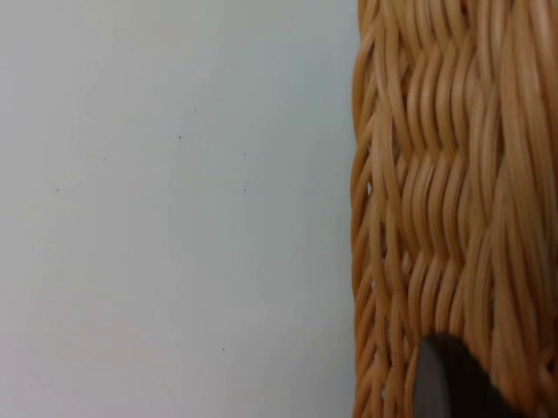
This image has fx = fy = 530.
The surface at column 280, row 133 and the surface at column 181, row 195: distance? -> Around 53 mm.
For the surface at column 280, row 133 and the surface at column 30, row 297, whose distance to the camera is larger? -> The surface at column 280, row 133.
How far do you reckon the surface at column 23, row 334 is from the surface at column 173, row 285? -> About 57 mm apart.
